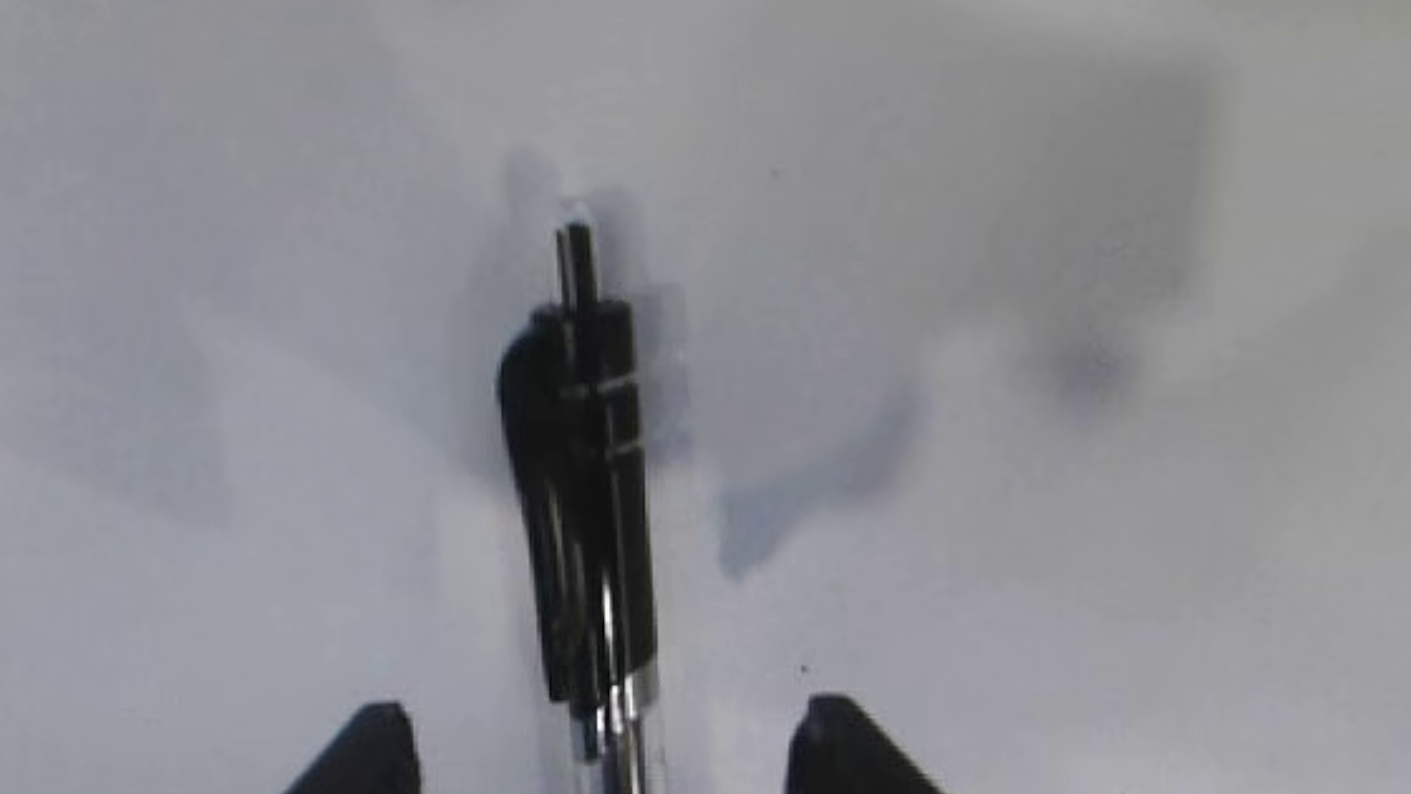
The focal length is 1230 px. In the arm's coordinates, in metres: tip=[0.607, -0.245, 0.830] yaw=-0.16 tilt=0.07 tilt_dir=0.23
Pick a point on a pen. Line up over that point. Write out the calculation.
Pen: at (600, 676)
Going straight down, the gripper lands at: (579, 614)
Offset right in the picture ≈ 0.002 m
Offset up in the picture ≈ -0.008 m
Picture right, in the arm's axes = (cos(yaw), sin(yaw)) = (cos(-0.16), sin(-0.16)) = (0.987, -0.159)
Picture up, in the arm's axes = (-sin(yaw), cos(yaw)) = (0.159, 0.987)
Move = offset right × picture right + offset up × picture up = 0.002 × (0.987, -0.159) + (-0.008) × (0.159, 0.987) = (0.001, -0.008) m
Target = tip + move = (0.607, -0.245) + (0.001, -0.008) = (0.608, -0.253) m
Length of the move = √(0.001² + (-0.008)²) = 0.008 m
Lined up before the move (within 0.02 m)? 0.008 < 0.02, so yes
